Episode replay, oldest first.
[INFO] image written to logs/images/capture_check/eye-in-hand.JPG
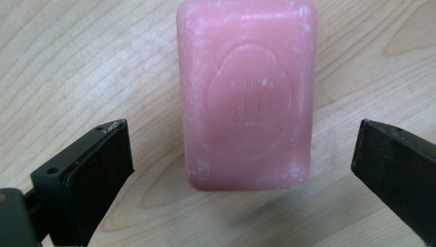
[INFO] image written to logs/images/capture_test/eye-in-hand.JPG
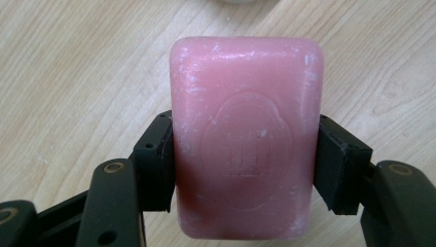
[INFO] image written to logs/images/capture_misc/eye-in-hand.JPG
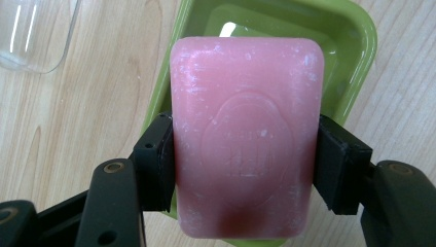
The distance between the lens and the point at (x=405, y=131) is 12.8 cm.
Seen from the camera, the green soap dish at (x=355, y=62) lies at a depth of 9.8 cm.
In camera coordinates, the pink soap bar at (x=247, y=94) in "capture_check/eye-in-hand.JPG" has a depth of 8.3 cm.
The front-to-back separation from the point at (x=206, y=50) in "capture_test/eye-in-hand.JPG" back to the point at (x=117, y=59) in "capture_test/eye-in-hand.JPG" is 7.2 cm.
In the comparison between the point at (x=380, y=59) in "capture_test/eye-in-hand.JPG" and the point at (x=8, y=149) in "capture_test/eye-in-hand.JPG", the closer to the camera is the point at (x=380, y=59) in "capture_test/eye-in-hand.JPG".
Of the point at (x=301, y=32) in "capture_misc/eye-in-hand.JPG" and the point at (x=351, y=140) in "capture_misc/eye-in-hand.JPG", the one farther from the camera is the point at (x=301, y=32) in "capture_misc/eye-in-hand.JPG".
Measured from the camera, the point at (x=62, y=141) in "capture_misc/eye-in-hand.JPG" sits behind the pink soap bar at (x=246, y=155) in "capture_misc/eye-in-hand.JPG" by 9.8 cm.
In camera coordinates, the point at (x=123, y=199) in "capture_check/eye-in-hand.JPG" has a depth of 12.6 cm.
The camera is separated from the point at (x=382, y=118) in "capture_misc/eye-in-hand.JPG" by 12.9 cm.
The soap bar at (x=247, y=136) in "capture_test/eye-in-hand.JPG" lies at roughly 6.7 cm from the camera.
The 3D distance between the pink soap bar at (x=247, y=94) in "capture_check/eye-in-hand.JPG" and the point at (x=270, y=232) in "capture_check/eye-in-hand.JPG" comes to 9.1 cm.
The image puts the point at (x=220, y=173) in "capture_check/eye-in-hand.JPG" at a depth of 9.0 cm.
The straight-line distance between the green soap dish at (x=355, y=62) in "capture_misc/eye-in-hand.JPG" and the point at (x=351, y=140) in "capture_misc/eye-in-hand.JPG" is 4.7 cm.
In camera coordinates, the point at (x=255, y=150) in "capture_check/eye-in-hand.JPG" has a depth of 8.7 cm.
